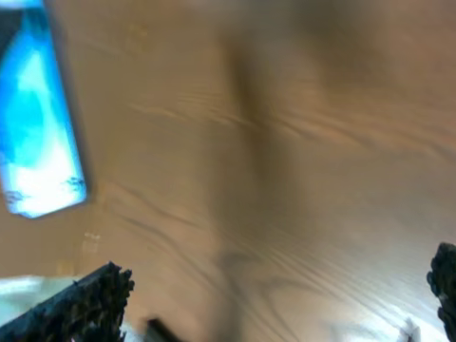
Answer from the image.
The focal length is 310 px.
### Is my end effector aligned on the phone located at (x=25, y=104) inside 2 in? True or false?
False.

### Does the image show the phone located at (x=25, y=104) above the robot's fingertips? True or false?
True.

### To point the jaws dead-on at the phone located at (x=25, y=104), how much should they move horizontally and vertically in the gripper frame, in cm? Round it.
Move 15 cm left and 3 cm up.

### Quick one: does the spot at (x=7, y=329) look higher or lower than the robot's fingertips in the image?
In the image, the spot at (x=7, y=329) appears lower than the robot's fingertips.

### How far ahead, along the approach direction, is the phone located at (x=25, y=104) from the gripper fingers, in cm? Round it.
Estimated 11 cm.

